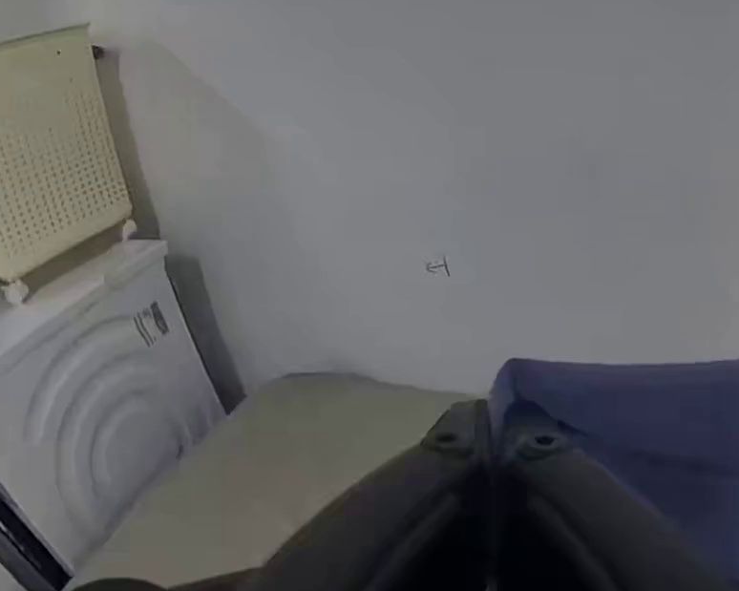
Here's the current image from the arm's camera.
Q1. depth of the point at <399, 350>
Use inches. A rough figure will do. Tell me briefly.
A1. 45 inches, roughly.

Q2. Tell me the distance from the camera to the point at <74, 442>. Use inches. A rough figure will do. Tell me briefly.
A2. That's 38 inches.

Q3. What depth would a depth sensor at the camera report for the point at <287, 378>? Use inches. A rough figure will do. Tell me briefly.
A3. About 48 inches from the camera.

Q4. distance camera the point at <680, 70>
Use inches. A rough figure will do. Tell me briefly.
A4. 25 inches.

Q5. The point at <346, 235> is how far from the point at <680, 70>? Use inches. A rough figure will do. Tell me briefly.
A5. ~26 inches

Q6. Check: the point at <533, 282> nearer than 60 inches to camera? (Y/N)
A6. Y.

Q7. Checking: how far is the point at <158, 574> from my camera right now? Use inches. A rough figure will do. Tell me briefly.
A7. About 31 inches.

